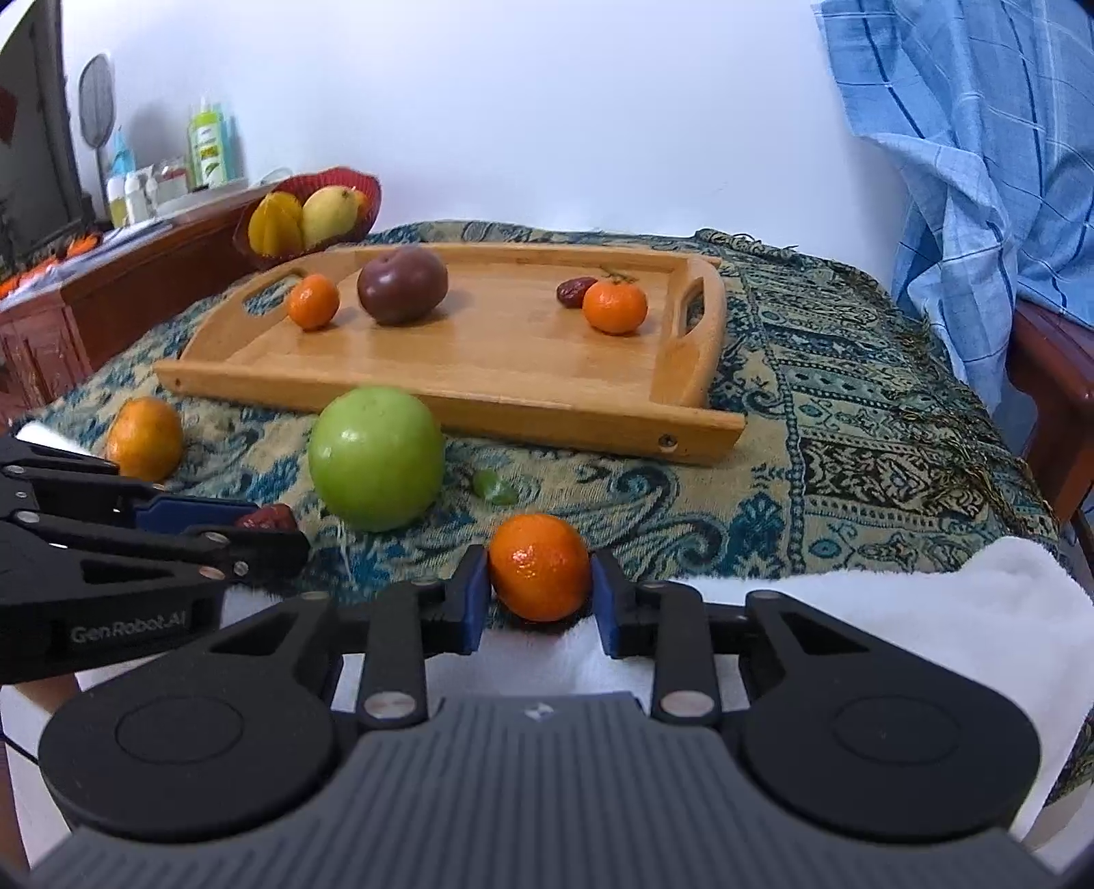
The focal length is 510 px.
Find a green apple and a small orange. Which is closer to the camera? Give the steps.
Green apple: pixel (375, 456), depth ~ 18.1 cm
Small orange: pixel (539, 565), depth ~ 13.2 cm
Compare the depths: 13.2 < 18.1
Answer: small orange
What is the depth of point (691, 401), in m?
0.216
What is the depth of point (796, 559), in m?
0.177
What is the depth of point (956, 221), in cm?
35.8
